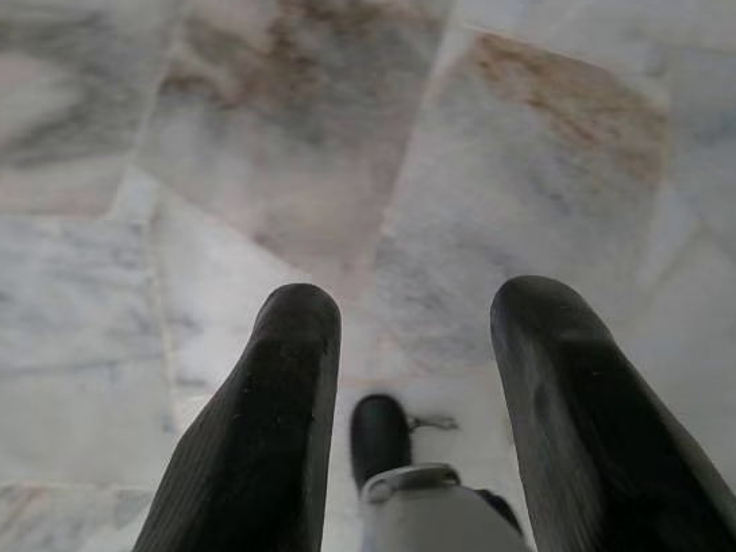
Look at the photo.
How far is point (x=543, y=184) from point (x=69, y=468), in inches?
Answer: Roughly 25.8 in in a straight line.
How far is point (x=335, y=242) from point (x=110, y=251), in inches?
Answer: Roughly 10.4 in in a straight line.
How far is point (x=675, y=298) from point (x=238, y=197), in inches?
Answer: Roughly 21.6 in in a straight line.
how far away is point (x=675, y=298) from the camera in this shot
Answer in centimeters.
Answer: It's 66.5 cm away.
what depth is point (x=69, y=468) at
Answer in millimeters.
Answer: 636 mm or so.
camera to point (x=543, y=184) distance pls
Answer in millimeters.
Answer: Roughly 670 mm from the viewpoint.
